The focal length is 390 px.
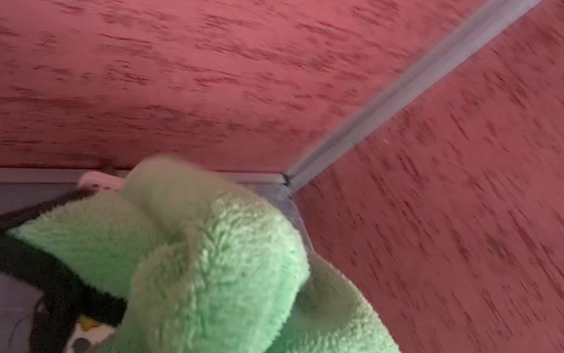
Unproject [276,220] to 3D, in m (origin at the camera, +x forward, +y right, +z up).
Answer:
(0.088, -0.002, -0.009)

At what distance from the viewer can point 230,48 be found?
0.470m

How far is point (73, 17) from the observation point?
0.336 meters

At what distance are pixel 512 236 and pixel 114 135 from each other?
57.7cm

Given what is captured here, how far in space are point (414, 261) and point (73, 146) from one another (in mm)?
577

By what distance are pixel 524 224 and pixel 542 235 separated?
2.3 centimetres

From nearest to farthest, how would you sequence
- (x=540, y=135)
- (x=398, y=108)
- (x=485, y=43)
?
(x=540, y=135) → (x=485, y=43) → (x=398, y=108)

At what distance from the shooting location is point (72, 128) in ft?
1.545

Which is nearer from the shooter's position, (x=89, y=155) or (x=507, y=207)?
(x=89, y=155)

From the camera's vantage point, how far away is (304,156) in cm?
85.0

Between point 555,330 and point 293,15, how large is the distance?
50.8 centimetres

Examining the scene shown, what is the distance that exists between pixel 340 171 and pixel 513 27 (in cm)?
34.3

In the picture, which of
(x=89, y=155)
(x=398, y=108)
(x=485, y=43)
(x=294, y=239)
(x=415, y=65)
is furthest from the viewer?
(x=398, y=108)

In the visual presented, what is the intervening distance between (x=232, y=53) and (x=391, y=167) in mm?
386

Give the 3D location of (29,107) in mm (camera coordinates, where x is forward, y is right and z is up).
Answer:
(407, -299, 75)

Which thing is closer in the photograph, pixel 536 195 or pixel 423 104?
pixel 536 195

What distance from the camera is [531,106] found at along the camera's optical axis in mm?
611

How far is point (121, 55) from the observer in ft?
1.323

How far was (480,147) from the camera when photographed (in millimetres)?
653

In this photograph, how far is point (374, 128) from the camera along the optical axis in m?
0.764

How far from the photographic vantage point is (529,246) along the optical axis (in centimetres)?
61.7

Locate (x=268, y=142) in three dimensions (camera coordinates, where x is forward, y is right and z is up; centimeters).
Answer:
(73.0, -3.0, 6.0)

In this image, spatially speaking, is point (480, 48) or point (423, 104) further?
point (423, 104)
